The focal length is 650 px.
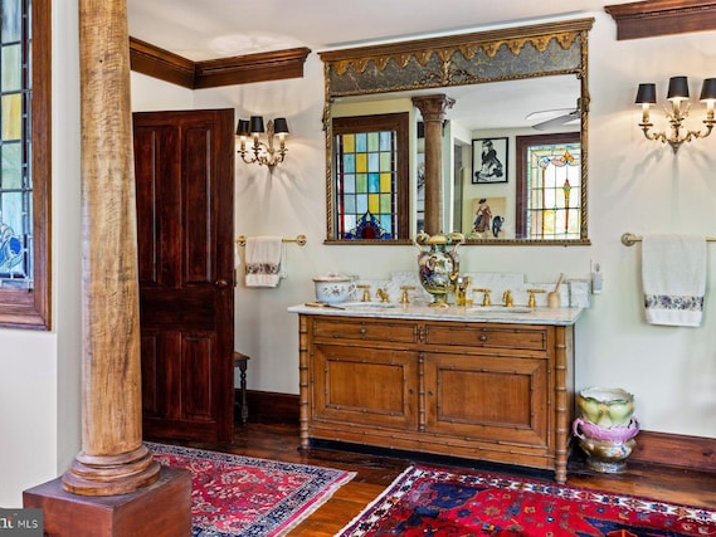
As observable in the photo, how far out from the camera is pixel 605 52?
12.3 feet

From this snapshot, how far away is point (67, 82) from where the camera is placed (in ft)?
8.38

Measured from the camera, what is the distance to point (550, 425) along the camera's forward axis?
3376 millimetres

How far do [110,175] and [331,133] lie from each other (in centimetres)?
250

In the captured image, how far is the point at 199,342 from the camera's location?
13.4ft

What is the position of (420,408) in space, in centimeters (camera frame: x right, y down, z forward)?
(35, 79, 366)

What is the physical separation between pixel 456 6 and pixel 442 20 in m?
0.24

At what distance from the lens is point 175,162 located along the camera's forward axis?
4091mm

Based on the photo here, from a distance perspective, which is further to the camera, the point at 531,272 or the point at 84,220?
the point at 531,272

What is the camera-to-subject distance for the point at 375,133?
4.37 metres

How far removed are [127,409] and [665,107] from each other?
3.20m

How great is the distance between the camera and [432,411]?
11.9 feet

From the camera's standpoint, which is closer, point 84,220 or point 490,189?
point 84,220

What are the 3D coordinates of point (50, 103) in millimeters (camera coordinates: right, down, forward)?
(-1204, -646, 2550)

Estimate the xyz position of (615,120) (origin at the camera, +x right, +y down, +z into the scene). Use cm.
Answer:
(149, -86, 375)

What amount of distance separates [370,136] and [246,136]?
94cm

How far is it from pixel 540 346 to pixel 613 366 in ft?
2.22

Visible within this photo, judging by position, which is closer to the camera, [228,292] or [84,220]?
[84,220]

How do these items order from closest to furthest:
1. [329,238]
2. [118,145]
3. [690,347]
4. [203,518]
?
[118,145]
[203,518]
[690,347]
[329,238]

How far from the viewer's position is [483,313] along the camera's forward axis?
3632 mm

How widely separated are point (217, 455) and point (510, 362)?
178cm

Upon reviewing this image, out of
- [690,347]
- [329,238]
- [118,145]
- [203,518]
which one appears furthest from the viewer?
[329,238]

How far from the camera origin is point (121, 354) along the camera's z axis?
7.11 ft
